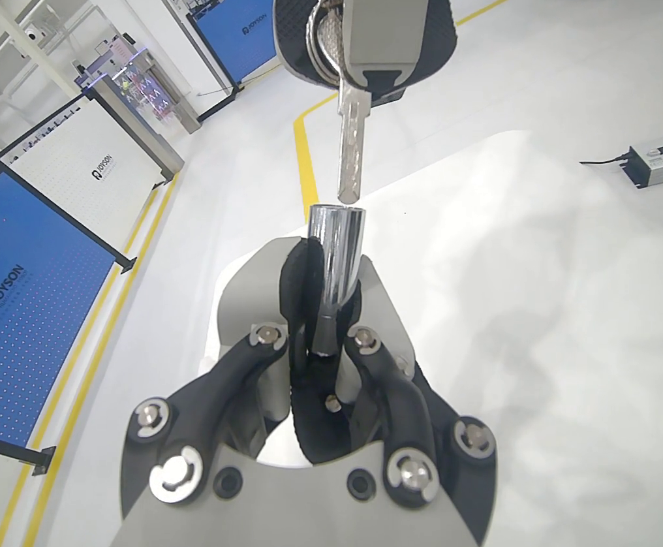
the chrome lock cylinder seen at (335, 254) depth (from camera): 3.9 inches
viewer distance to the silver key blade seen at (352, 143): 4.2 inches
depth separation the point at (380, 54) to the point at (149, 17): 137.6 inches
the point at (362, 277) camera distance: 4.5 inches
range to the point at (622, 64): 54.0 inches
